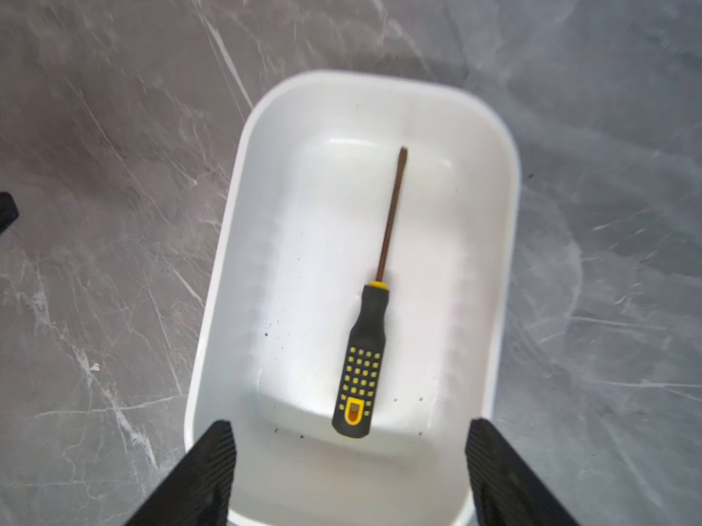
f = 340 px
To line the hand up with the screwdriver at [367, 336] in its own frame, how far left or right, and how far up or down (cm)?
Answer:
To center the screwdriver at [367, 336] on the tool axis, the gripper moves 0.7 centimeters to the right and 6.9 centimeters down.
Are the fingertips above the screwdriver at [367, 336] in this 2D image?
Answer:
No.
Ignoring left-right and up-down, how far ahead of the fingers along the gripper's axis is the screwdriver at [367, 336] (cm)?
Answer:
Counting only the direction the gripper points, the screwdriver at [367, 336] is ahead of the jaw tips by 11.8 centimeters.
